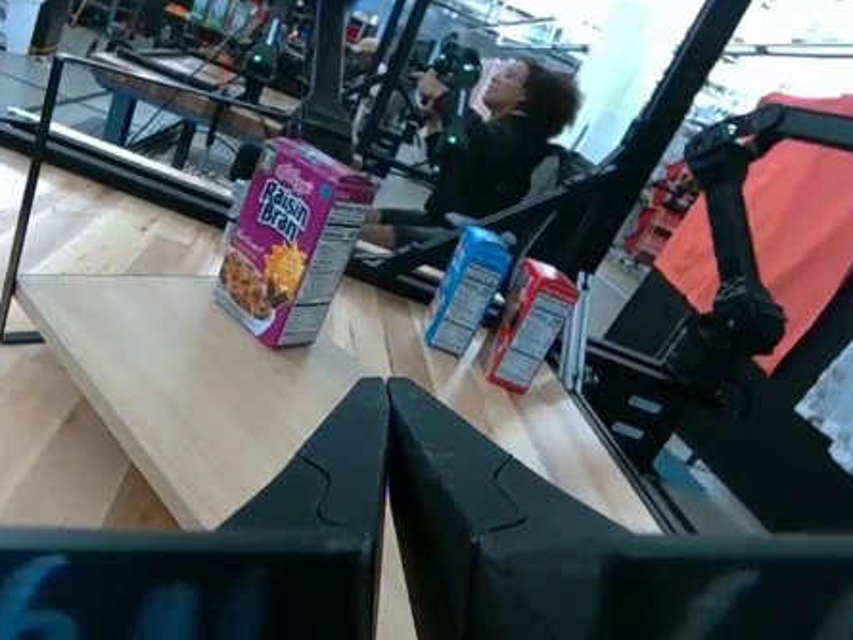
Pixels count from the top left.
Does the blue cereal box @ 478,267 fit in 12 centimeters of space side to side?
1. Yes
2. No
1
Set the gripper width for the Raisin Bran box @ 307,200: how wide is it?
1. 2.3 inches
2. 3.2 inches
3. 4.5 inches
2
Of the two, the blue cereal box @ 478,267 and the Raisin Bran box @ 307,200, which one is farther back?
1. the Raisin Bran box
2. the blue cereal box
2
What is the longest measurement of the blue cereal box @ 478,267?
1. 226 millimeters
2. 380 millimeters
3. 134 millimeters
3
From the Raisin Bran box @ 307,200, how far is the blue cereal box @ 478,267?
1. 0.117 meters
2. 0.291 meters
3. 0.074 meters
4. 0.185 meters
2
